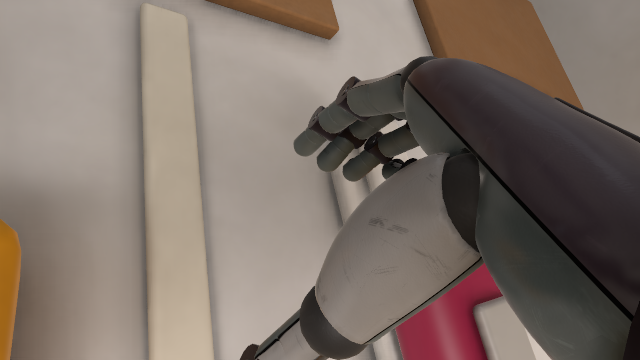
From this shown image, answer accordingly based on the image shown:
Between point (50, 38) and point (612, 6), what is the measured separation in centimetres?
213.2

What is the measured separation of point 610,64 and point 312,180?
1870 mm

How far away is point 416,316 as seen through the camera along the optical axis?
324 millimetres

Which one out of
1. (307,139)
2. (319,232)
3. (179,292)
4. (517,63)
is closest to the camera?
(307,139)

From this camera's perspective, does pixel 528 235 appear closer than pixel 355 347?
Yes

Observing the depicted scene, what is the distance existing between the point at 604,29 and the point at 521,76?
1.227 m

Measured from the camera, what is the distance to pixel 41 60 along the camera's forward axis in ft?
0.989

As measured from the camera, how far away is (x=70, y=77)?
31.0 cm

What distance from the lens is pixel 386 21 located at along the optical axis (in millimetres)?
659

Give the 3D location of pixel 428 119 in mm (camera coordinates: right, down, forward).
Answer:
(29, -16, 101)

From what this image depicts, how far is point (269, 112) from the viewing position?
0.421m

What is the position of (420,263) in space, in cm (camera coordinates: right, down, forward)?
(2.2, 1.8, 8.4)

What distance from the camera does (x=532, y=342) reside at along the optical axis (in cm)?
54.9

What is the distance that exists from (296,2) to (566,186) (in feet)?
1.589

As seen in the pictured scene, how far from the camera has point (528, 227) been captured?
0.211 ft

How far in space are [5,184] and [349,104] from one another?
0.243 m

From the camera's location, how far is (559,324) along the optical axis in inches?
2.34

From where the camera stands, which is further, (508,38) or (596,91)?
(596,91)

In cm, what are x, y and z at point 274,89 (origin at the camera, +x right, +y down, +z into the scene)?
(-5.2, -10.4, 43.9)

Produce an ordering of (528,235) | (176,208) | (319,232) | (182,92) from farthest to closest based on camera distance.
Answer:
(319,232), (182,92), (176,208), (528,235)

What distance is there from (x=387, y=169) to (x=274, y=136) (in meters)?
0.215

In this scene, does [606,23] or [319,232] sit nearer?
[319,232]

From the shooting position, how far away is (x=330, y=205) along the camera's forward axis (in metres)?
0.422
